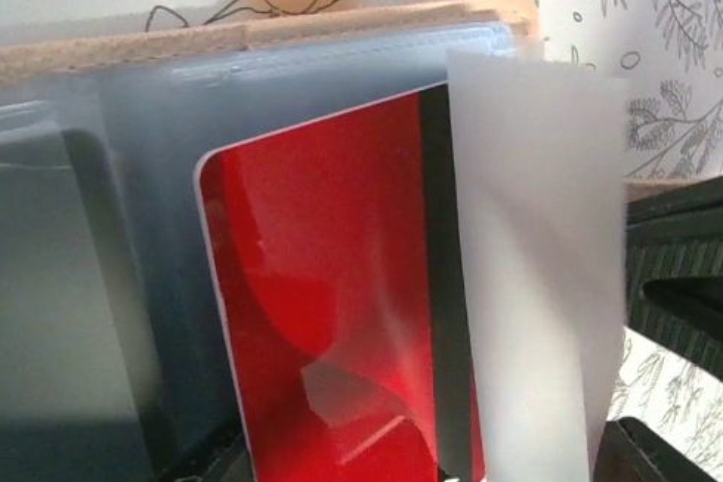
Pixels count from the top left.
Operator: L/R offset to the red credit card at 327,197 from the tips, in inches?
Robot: left 0.7 in
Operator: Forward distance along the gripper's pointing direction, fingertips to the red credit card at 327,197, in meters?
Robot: approx. 0.017 m
